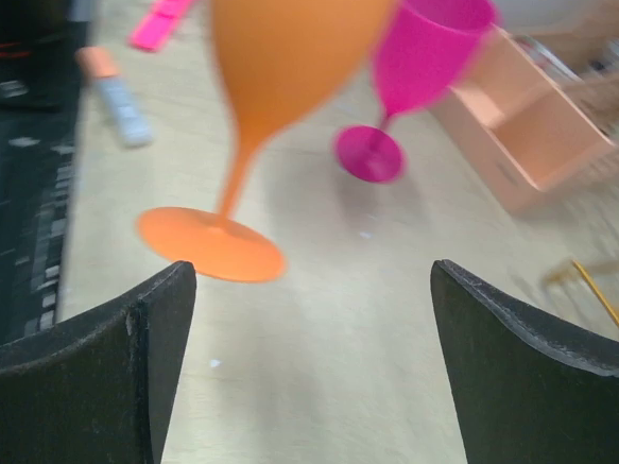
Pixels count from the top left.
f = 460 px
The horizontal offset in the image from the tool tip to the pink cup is 0.10 m right.
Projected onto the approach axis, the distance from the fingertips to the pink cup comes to 0.27 m.
